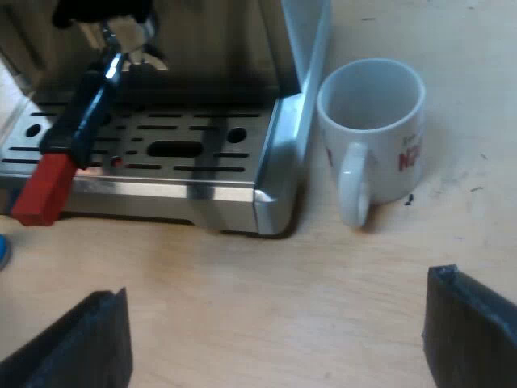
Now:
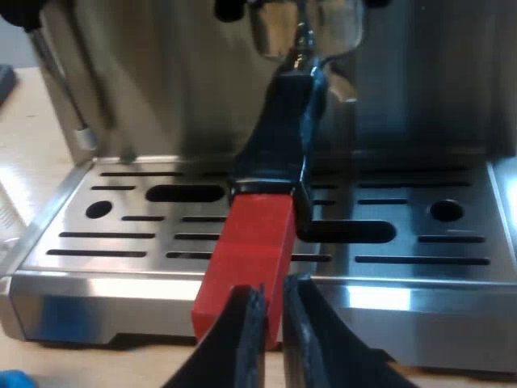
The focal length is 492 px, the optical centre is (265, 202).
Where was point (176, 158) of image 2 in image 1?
hidden
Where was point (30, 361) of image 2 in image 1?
[3, 226]
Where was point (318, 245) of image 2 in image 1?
[155, 158]
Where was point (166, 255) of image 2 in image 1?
hidden
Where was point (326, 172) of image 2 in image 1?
[178, 104]
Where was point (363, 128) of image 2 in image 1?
[196, 75]
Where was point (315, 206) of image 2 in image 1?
[164, 130]
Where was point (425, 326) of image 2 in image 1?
[199, 207]
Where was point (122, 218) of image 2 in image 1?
hidden
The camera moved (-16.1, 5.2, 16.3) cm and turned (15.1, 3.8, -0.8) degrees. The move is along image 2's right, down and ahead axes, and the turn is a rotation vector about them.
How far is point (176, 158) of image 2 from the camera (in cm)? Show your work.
Match in image 1: hidden, so can't triangulate
Depth by eye ≈ 35.6 cm
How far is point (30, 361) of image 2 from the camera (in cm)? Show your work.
Match in image 1: (3, 226)
Lens distortion: small
With the camera's turn undone = (3, 226) rotated by (-15.1, -3.8, 0.8) degrees = (-56, 360)
Shift in x = -56 − 30 = -86 px
Pixels from centre = -56 − 265 = -321 px
Depth = (focal length × move right − pixels from centre × move ahead) ÷ shift = (492 × (-16.1) − (-321) × 16.3) ÷ (-86) = (-7921.2 − (-5232.3)) ÷ (-86) = -2688.9 ÷ (-86) = 31.3 cm
